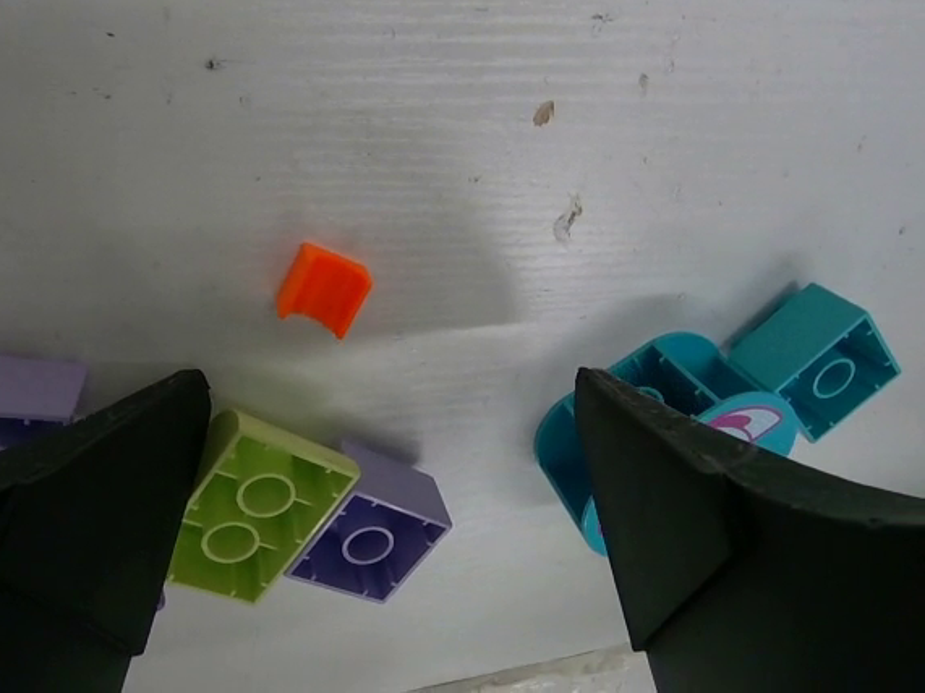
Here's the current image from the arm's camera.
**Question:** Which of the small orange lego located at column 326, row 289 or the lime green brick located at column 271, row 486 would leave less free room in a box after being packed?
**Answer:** the lime green brick

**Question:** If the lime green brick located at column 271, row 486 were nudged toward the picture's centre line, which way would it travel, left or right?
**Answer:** right

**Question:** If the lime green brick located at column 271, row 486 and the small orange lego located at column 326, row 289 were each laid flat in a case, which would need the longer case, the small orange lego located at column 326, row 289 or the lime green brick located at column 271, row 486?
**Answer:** the lime green brick

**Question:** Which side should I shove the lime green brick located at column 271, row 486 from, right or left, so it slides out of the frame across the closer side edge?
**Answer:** right

